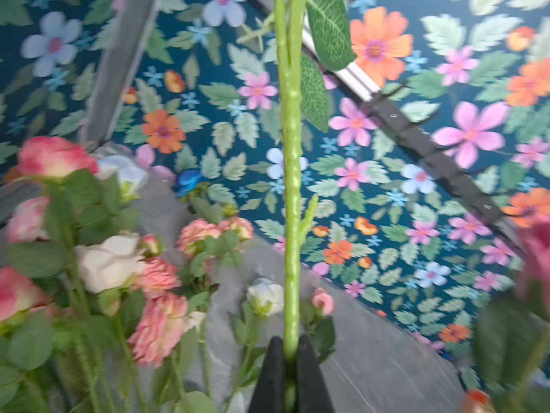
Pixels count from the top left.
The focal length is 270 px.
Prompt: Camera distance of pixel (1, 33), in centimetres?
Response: approximately 31.4 centimetres

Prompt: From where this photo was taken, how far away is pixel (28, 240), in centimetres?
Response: approximately 30.9 centimetres

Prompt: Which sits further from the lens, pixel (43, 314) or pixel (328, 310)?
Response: pixel (328, 310)

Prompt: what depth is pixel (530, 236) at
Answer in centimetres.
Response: approximately 15.6 centimetres

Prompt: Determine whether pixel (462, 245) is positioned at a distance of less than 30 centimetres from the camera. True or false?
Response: false

